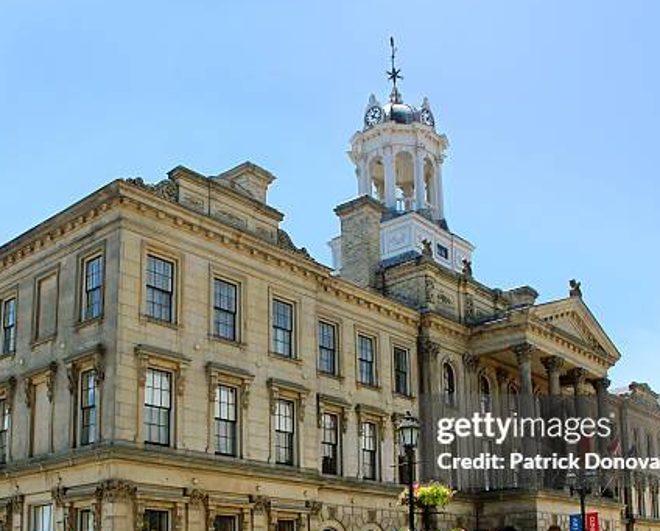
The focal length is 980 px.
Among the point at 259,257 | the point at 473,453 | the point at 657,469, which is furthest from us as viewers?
the point at 657,469

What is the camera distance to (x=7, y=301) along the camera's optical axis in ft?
108

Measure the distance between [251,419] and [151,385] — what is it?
13.7ft

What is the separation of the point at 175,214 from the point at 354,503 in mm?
13051

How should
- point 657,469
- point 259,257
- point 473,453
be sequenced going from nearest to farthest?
1. point 259,257
2. point 473,453
3. point 657,469

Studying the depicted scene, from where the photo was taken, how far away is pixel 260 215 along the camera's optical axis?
33.9m

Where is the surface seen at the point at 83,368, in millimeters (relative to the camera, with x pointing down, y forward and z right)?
(2987, 28521, -7172)

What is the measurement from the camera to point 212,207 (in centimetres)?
3203

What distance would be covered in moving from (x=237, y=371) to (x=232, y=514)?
4425mm

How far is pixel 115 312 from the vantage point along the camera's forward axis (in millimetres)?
27801

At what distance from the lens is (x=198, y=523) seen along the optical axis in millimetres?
28246

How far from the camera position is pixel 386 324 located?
4020 cm

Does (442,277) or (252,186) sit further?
(442,277)

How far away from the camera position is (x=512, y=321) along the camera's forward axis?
43.0 m

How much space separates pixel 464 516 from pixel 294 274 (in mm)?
14301

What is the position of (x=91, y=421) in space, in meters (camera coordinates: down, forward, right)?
(4.45, 27.96, -6.83)

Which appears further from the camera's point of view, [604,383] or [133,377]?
[604,383]

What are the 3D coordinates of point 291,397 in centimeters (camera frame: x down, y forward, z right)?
(452, 3348, -130)

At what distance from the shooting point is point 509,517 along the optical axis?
41505mm

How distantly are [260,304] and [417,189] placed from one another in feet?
75.4

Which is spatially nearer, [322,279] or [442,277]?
[322,279]

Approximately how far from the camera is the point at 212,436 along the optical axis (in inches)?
1167

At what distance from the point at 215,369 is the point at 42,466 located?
19.0 feet
